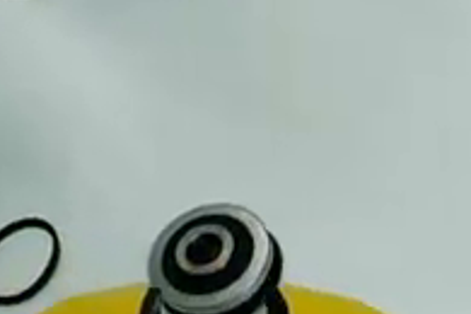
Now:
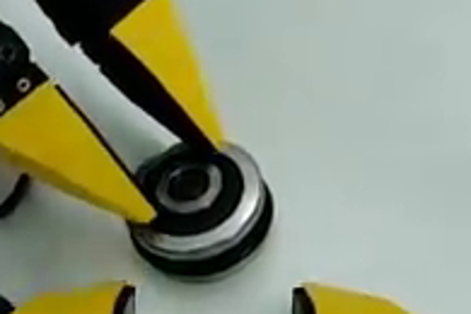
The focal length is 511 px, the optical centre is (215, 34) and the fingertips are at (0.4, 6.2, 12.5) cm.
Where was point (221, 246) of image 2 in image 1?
[236, 301]
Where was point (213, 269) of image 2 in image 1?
out of view
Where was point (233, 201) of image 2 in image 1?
[244, 260]
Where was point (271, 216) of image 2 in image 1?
[280, 267]
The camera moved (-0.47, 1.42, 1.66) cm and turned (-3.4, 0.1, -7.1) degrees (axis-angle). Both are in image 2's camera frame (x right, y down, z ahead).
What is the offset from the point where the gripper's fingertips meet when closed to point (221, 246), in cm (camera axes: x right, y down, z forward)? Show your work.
Same point in image 1: (236, 301)
Lens distortion: too large to triangulate
Depth ≈ 13.0 cm
Right of the camera ≈ 0.2 cm
Down from the camera ≈ 5.8 cm
Offset = (right, down, depth) - fingertips = (0.2, 5.8, 13.0) - (0.4, 6.2, 12.5) = (-0.2, -0.4, 0.5) cm
Would closing now pinch that exact spot? yes
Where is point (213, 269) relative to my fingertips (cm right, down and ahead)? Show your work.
Same point in image 1: out of view, so can't triangulate
Depth ≈ 13.3 cm
Right of the camera ≈ 0.0 cm
Down from the camera ≈ 6.6 cm
Offset = (right, down, depth) - fingertips = (0.0, 6.6, 13.3) - (0.4, 6.2, 12.5) = (-0.4, 0.4, 0.8) cm
Would closing now pinch that exact spot? maybe
